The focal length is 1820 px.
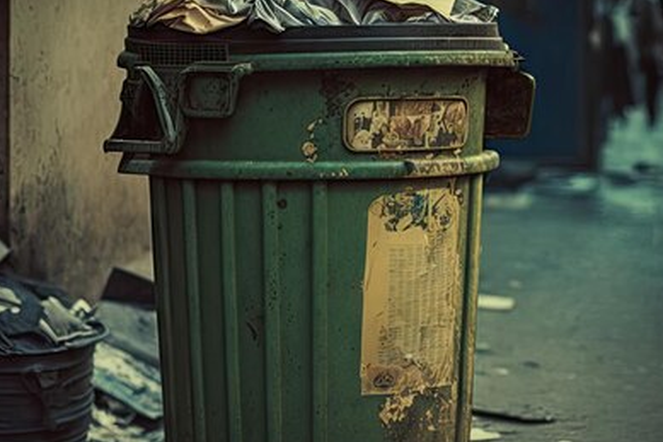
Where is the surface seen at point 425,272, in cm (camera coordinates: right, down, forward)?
(23, 13, 456)

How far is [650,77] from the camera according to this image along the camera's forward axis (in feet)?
68.1

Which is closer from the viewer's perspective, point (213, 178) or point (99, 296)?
point (213, 178)

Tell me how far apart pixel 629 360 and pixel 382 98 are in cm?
381

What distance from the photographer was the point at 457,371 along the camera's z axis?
4744 millimetres

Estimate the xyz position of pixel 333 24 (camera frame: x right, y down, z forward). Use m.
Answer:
(0.00, -0.47, 4.41)

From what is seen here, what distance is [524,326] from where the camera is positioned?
8.83 m

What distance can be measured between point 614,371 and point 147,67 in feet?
12.3

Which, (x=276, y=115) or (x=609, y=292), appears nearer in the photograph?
(x=276, y=115)

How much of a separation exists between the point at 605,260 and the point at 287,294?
22.6ft

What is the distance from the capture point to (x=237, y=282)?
450 cm

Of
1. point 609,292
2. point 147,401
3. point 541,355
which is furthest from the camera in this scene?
point 609,292

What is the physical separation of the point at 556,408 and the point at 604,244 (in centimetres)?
493

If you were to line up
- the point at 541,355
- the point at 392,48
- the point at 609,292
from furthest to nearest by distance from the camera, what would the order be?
the point at 609,292 → the point at 541,355 → the point at 392,48

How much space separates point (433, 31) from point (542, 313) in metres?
4.89

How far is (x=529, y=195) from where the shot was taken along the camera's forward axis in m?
15.0

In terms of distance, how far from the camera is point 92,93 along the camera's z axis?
23.1ft

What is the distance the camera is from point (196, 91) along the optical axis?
4466 mm

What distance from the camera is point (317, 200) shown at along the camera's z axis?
14.5 ft

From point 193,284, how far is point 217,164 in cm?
32

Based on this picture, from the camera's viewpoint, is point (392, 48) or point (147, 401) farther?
point (147, 401)

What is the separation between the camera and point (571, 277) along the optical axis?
10425 millimetres

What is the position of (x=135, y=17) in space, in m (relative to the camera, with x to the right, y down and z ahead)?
(-0.50, -0.52, 4.65)
